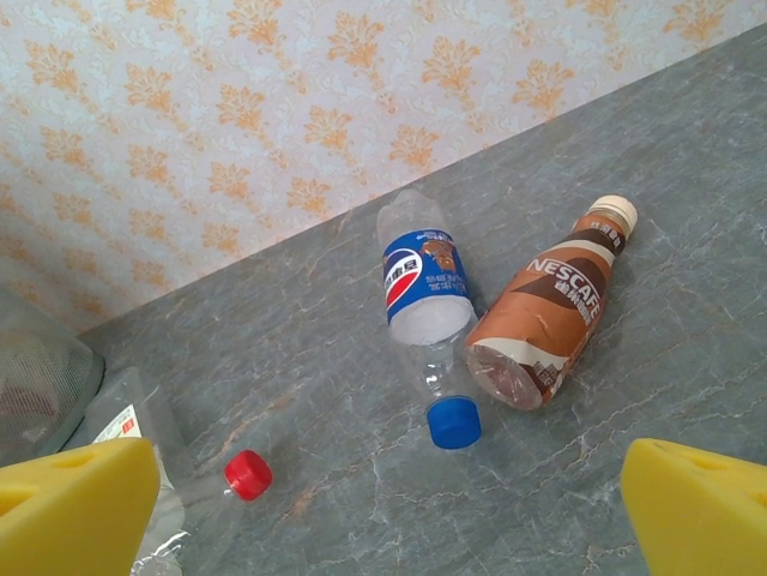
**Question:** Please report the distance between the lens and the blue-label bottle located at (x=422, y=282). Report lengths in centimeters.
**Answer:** 33.5 cm

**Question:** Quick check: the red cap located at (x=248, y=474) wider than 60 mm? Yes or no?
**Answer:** no

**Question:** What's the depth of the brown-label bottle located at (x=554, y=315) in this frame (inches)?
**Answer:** 10.3 in

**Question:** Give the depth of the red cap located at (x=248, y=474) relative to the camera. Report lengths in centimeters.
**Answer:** 31.6 cm

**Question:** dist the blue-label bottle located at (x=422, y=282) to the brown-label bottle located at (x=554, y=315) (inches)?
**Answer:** 4.0 in

